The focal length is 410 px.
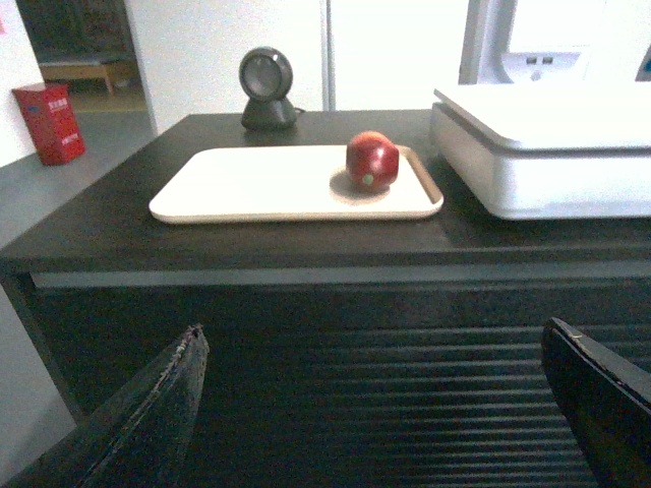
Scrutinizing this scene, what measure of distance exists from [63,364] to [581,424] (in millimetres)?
469

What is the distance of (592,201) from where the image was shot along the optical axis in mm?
351

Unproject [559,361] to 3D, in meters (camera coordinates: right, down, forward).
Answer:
(0.050, 0.025, 0.092)

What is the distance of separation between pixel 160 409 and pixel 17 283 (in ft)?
1.25

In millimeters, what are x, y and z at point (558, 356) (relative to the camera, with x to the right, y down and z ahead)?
(50, 24, 92)

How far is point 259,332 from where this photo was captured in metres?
0.39

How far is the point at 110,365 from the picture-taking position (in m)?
0.41

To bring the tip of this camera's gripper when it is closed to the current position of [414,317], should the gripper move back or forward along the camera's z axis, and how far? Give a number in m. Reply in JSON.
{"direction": "forward", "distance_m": 0.281}

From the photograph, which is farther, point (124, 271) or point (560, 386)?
point (124, 271)

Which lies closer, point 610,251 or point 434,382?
point 610,251

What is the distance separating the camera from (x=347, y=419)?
441 millimetres

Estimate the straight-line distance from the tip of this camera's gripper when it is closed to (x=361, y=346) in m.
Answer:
0.30

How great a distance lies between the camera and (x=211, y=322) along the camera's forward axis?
0.38 metres

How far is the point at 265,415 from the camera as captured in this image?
1.429 feet

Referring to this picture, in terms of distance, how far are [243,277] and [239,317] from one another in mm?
40

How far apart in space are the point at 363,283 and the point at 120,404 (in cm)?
30.7

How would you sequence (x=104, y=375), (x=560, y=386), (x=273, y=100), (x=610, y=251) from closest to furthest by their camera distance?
(x=560, y=386) → (x=610, y=251) → (x=104, y=375) → (x=273, y=100)

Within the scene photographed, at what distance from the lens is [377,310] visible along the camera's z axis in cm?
37.7

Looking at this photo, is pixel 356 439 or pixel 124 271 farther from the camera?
pixel 356 439

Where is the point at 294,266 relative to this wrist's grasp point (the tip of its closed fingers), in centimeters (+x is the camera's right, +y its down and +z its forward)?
(-4.4, -1.0, 25.5)

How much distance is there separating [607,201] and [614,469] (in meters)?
0.34

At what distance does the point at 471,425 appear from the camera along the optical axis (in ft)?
1.48

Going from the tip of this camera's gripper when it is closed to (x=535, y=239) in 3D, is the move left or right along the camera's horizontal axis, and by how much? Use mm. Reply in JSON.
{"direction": "right", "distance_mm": 169}

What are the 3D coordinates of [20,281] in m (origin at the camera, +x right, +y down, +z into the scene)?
(-0.284, 0.026, 0.366)

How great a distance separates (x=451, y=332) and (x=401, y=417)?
122mm

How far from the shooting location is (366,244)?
0.36 m

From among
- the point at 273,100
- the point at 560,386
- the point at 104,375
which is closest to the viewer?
the point at 560,386
